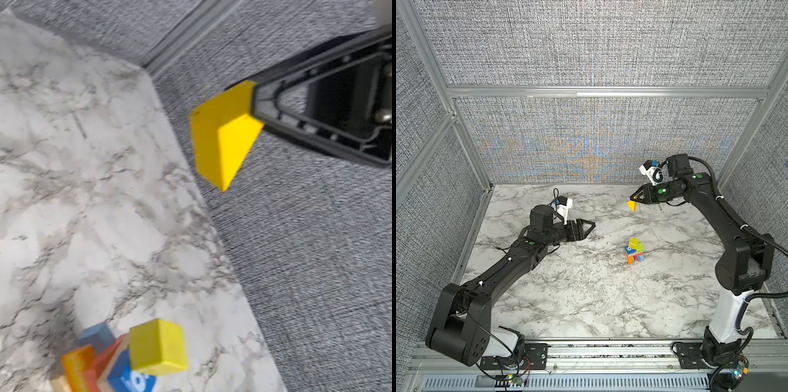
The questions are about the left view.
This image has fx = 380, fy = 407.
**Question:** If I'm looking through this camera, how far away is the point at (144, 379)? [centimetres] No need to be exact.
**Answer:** 27 centimetres

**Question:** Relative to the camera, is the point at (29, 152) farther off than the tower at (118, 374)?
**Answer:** yes

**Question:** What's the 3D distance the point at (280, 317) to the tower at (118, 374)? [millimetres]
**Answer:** 566 millimetres

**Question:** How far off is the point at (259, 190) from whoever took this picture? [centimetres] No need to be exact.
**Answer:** 78 centimetres

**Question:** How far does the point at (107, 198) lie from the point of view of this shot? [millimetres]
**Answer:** 482 millimetres

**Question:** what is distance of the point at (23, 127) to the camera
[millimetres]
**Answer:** 398 millimetres

